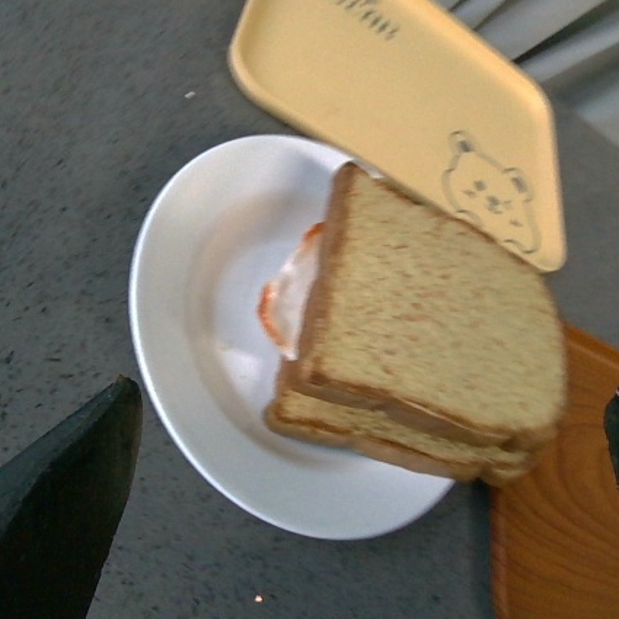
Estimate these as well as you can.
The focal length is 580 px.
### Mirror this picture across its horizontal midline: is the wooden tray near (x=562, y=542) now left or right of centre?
right

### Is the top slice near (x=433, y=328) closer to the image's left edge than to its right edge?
no

